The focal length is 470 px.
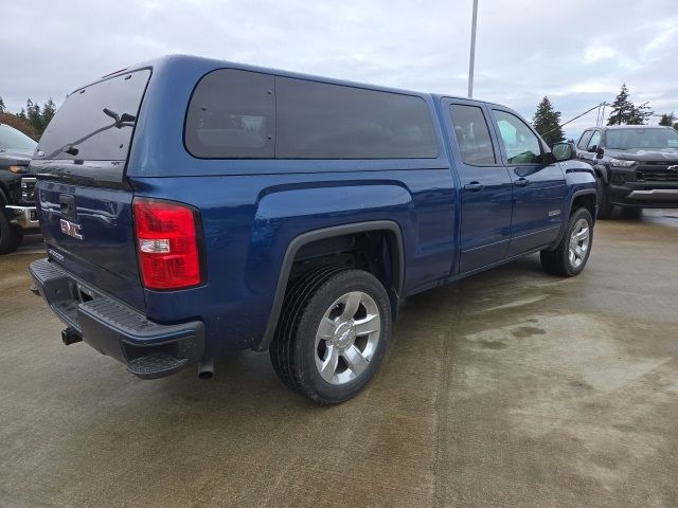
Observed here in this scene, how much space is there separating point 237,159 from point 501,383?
2.10m

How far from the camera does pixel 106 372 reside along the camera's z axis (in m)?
3.19

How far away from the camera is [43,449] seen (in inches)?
94.3

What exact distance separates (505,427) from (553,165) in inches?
122

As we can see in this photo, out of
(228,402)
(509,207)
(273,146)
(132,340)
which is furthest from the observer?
(509,207)

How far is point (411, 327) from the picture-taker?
3902 millimetres

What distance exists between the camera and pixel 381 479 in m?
2.16

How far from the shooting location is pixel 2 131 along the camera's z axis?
6867 mm

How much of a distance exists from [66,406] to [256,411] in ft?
3.71

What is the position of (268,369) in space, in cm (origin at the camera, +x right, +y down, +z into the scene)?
(-48, 80, 325)

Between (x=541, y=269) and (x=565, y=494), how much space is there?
3.94 meters

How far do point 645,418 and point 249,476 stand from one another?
2.13 meters

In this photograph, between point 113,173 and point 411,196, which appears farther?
point 411,196

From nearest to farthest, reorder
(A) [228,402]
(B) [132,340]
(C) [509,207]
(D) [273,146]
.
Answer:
1. (B) [132,340]
2. (D) [273,146]
3. (A) [228,402]
4. (C) [509,207]

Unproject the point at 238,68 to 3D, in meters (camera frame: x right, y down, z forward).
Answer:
(-0.48, -0.90, 2.29)

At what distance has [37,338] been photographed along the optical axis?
12.3 feet

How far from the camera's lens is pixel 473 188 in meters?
3.53

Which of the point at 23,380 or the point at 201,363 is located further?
the point at 23,380

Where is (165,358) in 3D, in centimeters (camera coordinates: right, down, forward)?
(-77, 47, 211)

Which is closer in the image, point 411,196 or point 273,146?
point 273,146

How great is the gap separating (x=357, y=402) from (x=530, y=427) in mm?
952

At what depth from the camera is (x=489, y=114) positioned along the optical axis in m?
4.04

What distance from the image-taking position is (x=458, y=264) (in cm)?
359
